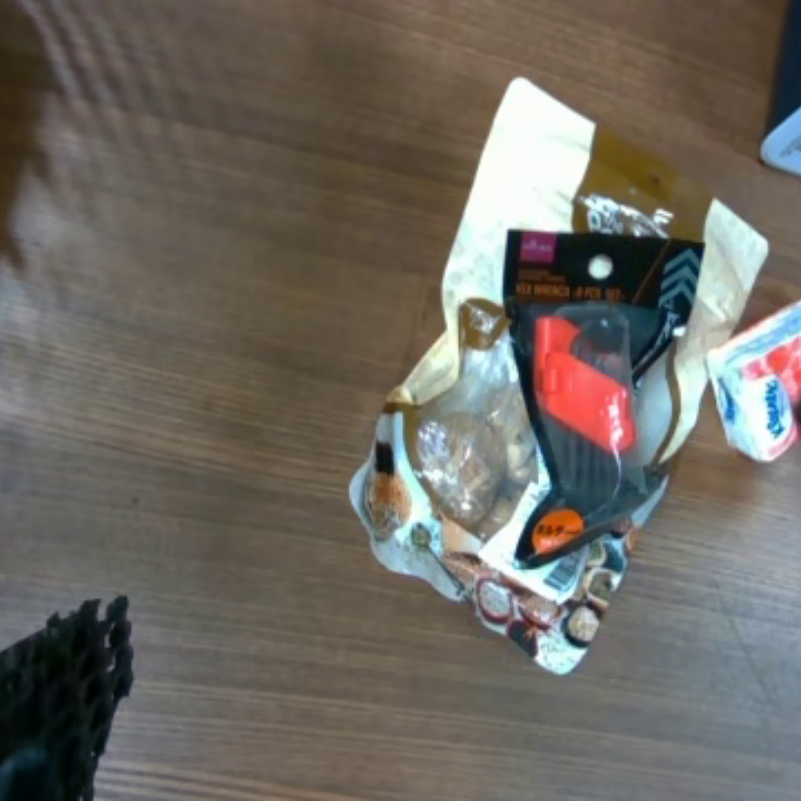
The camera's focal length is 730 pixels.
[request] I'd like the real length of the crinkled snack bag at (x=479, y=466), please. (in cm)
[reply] 21.4
